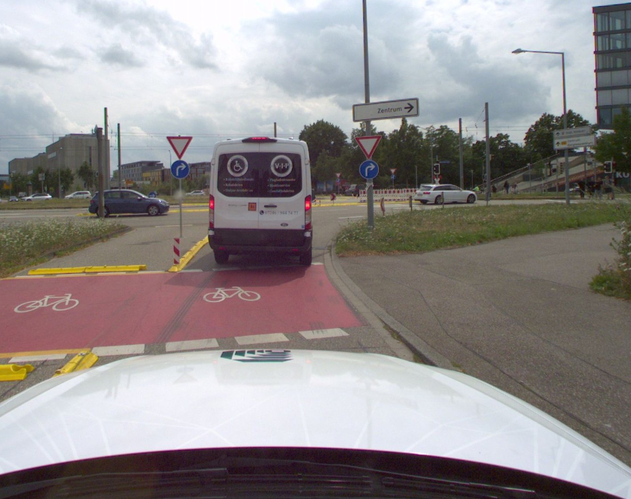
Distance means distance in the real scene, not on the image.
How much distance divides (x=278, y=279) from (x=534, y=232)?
9969mm

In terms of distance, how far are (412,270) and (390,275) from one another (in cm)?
55

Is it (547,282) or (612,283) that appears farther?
(547,282)

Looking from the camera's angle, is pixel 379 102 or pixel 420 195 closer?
pixel 379 102

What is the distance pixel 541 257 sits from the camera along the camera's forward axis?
30.7 ft

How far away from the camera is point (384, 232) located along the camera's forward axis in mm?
12894

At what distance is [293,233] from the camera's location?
25.6 ft

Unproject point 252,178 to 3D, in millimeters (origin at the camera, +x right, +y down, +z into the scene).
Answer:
(-1187, -1287, 7675)

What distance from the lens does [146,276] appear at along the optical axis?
7.31 m

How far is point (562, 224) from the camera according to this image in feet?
51.3

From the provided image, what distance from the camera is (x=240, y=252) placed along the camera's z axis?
8893mm

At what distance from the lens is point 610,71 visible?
7192 cm

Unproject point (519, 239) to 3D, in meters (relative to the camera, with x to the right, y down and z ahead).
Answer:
(5.40, -0.37, 12.74)

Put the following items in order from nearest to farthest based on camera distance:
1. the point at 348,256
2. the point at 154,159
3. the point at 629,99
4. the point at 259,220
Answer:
the point at 259,220 → the point at 348,256 → the point at 154,159 → the point at 629,99

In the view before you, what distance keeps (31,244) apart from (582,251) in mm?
12141

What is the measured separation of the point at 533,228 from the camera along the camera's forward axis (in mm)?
14468

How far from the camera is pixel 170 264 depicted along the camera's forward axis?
8527mm

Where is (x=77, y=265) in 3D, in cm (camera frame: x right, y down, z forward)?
(-485, 35, 818)

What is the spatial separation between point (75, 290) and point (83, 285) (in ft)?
0.79

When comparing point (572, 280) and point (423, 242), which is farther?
point (423, 242)

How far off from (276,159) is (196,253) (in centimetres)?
354

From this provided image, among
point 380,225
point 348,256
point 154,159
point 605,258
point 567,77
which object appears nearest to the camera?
point 605,258

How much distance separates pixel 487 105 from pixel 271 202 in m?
38.4
